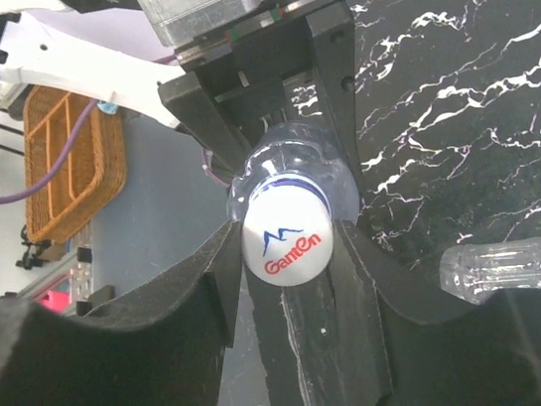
Query: Locate the red-and-blue logo with one point. Don't guess: give "unknown" if it isn't shown.
Result: <287, 245>
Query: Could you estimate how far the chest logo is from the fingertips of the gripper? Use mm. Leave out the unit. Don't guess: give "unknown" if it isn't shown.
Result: unknown
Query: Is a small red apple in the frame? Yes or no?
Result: no
